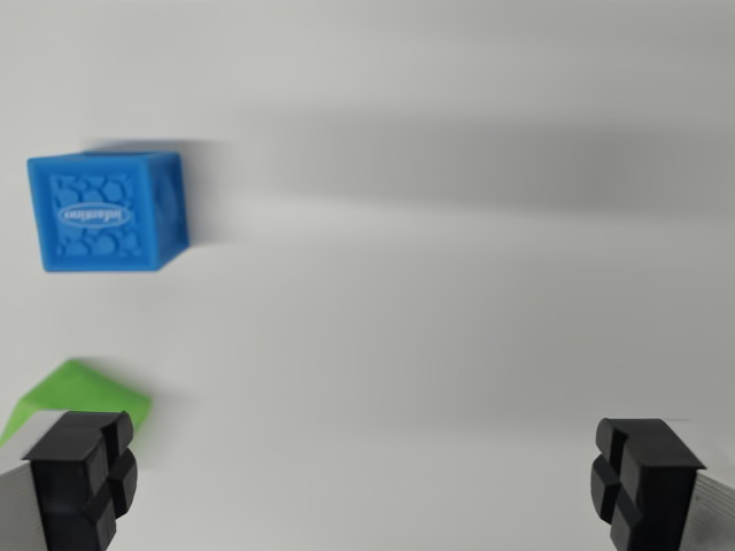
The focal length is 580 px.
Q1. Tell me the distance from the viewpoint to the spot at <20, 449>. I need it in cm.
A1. 9.2 cm.

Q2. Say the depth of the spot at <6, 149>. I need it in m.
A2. 0.310 m.

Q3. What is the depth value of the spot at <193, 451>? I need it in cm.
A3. 35.5 cm.

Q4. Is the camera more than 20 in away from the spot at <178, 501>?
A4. No.

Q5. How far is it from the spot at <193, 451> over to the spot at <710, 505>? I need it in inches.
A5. 12.7 in.

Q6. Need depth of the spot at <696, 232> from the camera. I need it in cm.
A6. 32.6 cm.

